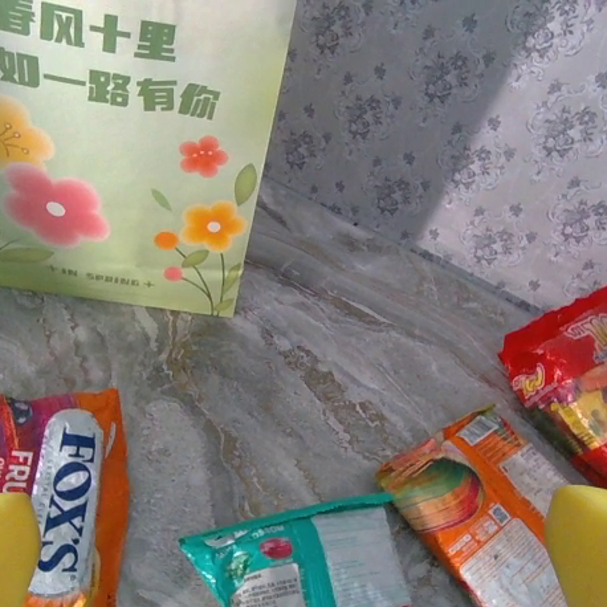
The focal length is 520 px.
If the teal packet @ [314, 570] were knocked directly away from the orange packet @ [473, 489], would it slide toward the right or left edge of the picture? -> left
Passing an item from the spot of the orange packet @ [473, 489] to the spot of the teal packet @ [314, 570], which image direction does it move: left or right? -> left
